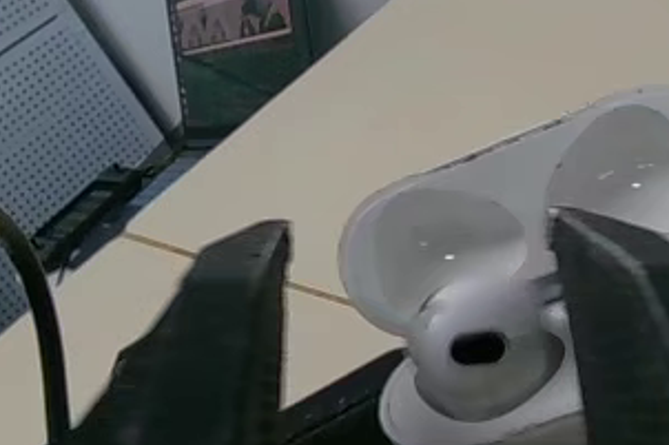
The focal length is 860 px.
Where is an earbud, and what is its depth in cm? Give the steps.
Pixel: (484, 353)
Opposite edges: (454, 283), (508, 409)
Apparent size = sqrt((508 - 454)^2 + (409 - 283)^2) = 137 px
Physical size: about 1.7 cm
Distance = focal length * physical size / apparent size = 860 * 1.7 / 137 = 10.7 cm
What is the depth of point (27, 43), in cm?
120.3
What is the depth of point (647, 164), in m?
0.102
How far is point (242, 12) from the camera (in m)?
0.989
